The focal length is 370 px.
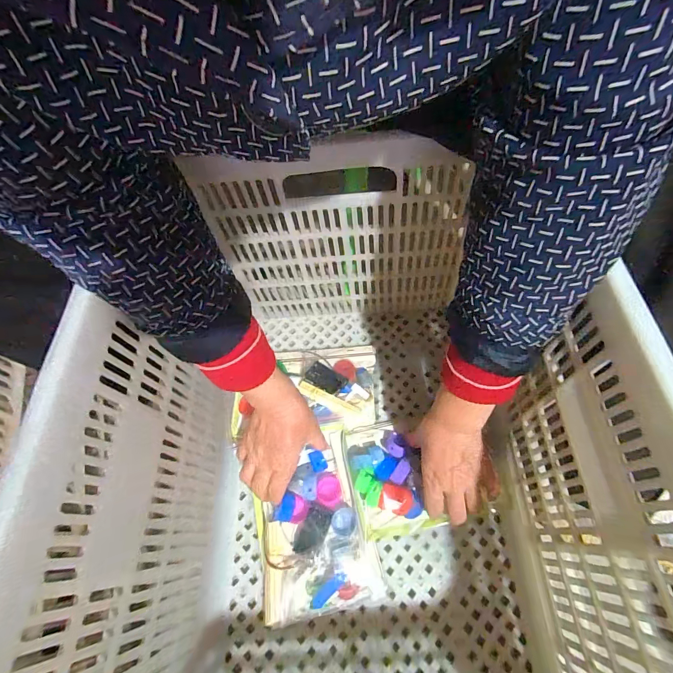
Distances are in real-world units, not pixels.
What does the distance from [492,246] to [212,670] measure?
0.52m

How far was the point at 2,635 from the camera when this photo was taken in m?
0.22

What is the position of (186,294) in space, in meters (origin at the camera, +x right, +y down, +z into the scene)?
(-0.118, -0.034, 0.306)

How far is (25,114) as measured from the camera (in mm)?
186

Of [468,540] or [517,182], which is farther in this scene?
[468,540]

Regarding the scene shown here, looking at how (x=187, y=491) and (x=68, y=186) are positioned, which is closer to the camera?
(x=68, y=186)

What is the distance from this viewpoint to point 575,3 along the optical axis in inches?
6.09

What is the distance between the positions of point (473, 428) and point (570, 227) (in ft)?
0.76

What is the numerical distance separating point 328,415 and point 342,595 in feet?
0.69

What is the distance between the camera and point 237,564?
476 mm

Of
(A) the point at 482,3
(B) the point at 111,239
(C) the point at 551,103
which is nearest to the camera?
(A) the point at 482,3

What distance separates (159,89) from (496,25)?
0.517ft

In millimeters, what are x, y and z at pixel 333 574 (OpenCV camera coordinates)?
(-1, 275, 441)

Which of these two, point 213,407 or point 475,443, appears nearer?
point 475,443

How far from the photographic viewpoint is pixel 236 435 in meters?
0.54

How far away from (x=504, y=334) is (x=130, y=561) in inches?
13.94

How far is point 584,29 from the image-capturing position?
0.520 feet

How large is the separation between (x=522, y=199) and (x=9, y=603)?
1.250 feet

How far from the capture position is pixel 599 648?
0.31 meters

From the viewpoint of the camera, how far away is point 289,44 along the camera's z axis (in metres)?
0.15

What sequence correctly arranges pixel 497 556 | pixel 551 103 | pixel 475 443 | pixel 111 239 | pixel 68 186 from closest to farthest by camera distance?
pixel 551 103
pixel 68 186
pixel 111 239
pixel 475 443
pixel 497 556

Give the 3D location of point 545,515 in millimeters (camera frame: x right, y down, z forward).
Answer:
(222, 188, 385)

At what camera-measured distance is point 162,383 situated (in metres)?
0.39
